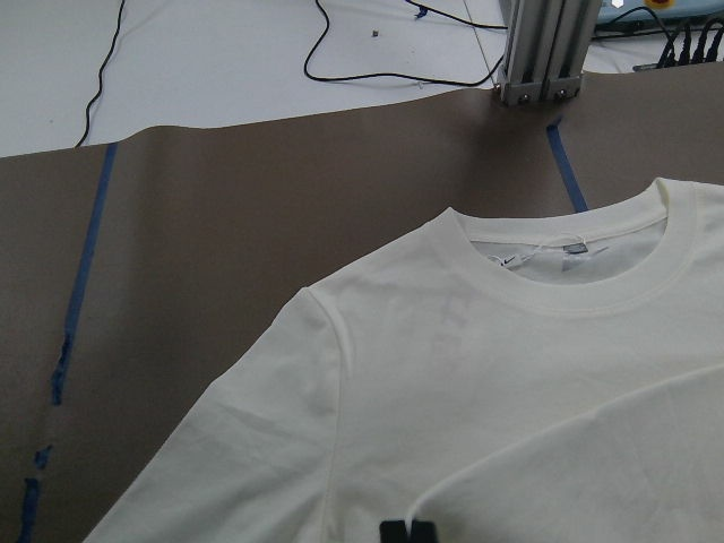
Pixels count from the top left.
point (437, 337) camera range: 36 cm.
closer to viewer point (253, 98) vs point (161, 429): Point (161, 429).
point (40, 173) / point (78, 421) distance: 26 cm.
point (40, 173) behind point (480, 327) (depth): 13 cm.
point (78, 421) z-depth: 35 cm.
